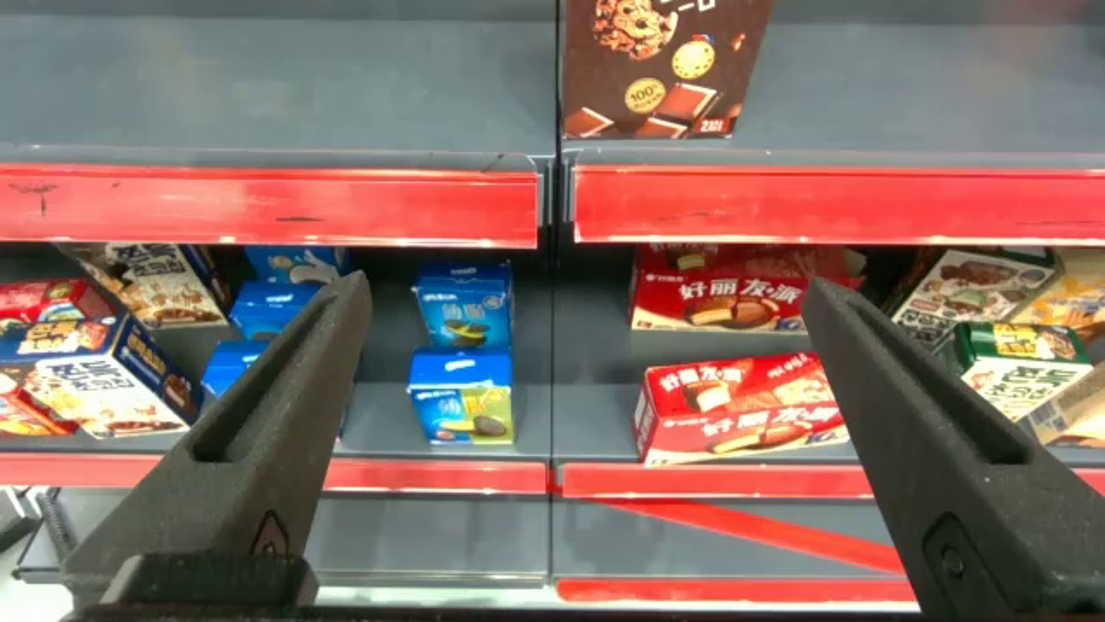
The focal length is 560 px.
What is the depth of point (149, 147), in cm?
30.0
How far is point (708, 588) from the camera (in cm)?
82.2
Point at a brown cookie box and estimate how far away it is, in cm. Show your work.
Position in the image: (665, 64)
Edge pixels: (561, 69), (751, 69)
Size in the image = 751 − 561 = 190 px
Real size ≈ 9.1 cm
Distance = focal length × real size / size in the image = 560 × 9.1 / 190 = 26.8 cm
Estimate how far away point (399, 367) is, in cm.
62.7
